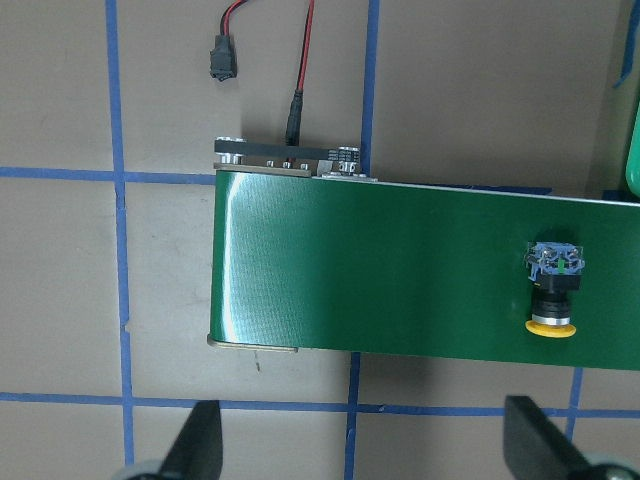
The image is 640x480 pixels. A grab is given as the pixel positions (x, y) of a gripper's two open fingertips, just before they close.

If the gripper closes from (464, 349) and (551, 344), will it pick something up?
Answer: No

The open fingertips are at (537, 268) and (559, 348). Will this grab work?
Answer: No

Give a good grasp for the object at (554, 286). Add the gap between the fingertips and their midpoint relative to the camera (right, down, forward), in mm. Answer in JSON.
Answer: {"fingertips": [[515, 286], [581, 288]], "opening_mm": 58, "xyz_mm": [194, 39, 398]}

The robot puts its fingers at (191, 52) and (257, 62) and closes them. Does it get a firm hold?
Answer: Yes

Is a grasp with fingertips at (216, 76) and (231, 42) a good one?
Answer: No

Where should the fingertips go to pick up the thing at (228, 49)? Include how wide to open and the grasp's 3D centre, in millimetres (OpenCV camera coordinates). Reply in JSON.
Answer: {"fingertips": [[200, 58], [246, 57]], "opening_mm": 43, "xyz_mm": [-92, -172, 433]}

